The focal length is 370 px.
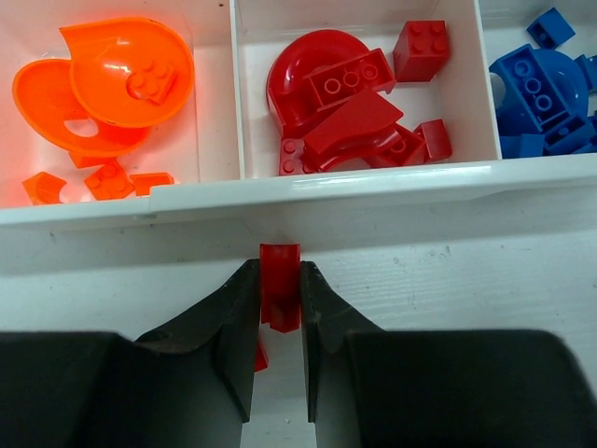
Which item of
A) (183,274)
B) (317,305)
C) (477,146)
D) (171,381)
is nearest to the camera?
(171,381)

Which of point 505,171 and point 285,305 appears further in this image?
point 285,305

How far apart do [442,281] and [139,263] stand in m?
0.13

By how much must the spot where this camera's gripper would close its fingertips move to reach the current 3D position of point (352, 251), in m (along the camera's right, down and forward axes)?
(0.028, -0.007, 0.010)

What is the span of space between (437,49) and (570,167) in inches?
2.80

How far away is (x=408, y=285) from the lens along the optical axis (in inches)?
6.22

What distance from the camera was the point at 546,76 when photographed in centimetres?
14.2

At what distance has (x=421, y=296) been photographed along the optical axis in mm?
158

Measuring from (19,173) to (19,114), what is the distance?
0.084ft

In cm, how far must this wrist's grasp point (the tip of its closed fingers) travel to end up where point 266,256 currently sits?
1.1

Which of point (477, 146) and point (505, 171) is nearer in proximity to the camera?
point (505, 171)

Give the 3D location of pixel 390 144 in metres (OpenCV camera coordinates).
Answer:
(0.035, -0.033, 0.141)

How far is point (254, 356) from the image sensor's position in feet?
0.35

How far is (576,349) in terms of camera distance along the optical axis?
157 millimetres

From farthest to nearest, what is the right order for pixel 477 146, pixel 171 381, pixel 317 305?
pixel 477 146, pixel 317 305, pixel 171 381

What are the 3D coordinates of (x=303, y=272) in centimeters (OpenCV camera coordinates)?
(0.1, 1.5, 12.7)

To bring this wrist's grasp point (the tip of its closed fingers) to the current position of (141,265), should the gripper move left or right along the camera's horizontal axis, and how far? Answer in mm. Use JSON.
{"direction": "left", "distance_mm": 63}

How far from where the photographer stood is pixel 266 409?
151 millimetres

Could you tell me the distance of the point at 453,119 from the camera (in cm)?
14.9

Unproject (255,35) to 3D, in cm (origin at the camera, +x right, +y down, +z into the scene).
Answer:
(-2.0, -8.5, 16.0)

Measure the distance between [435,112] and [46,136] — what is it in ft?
0.50

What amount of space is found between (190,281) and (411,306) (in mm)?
96

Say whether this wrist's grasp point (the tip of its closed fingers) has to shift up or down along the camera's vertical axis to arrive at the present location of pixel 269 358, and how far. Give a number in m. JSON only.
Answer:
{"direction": "down", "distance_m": 0.038}

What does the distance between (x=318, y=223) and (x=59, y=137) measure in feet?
0.34

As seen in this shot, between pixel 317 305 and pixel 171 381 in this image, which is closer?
pixel 171 381

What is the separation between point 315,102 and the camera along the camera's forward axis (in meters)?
0.14

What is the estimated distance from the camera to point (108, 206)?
3.90 inches
